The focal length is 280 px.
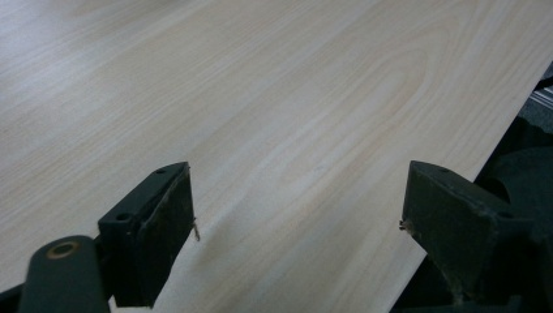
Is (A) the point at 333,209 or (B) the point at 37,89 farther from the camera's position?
(B) the point at 37,89

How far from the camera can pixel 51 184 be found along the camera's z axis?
127 mm

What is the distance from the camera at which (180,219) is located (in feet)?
0.29

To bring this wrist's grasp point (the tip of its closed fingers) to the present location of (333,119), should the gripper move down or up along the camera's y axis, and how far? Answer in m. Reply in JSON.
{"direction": "up", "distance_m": 0.027}

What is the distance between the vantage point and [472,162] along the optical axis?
14.1cm

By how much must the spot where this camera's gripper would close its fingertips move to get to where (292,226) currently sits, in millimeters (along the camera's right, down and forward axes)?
(-3, 23, 9)

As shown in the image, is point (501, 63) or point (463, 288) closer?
point (463, 288)

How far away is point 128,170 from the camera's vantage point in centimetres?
13.2

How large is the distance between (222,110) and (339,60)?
7.8 cm

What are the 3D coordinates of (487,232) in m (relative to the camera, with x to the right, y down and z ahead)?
(0.047, 0.017, 0.063)

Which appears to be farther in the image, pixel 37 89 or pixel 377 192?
pixel 37 89

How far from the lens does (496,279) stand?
0.07 m

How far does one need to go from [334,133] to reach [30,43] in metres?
0.19

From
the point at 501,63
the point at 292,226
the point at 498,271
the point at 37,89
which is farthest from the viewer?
the point at 501,63

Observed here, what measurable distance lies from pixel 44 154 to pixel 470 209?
6.74 inches

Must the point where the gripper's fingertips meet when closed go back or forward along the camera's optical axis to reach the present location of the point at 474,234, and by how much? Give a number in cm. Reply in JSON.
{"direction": "back", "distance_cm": 4.6}

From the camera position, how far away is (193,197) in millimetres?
127

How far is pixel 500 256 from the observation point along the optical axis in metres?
0.06

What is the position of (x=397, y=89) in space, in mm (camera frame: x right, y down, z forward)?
(69, -39, 162)

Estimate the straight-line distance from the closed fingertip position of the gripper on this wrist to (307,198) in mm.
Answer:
19

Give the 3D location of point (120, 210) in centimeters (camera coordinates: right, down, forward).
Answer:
(-3.7, 1.3, 6.7)

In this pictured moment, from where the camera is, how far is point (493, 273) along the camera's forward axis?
64 millimetres

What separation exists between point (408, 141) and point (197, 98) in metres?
0.11

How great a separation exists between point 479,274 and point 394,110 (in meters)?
0.10

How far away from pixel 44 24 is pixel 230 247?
18.4 centimetres

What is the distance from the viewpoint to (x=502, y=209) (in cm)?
6.5

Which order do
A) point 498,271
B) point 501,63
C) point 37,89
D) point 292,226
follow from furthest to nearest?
point 501,63
point 37,89
point 292,226
point 498,271
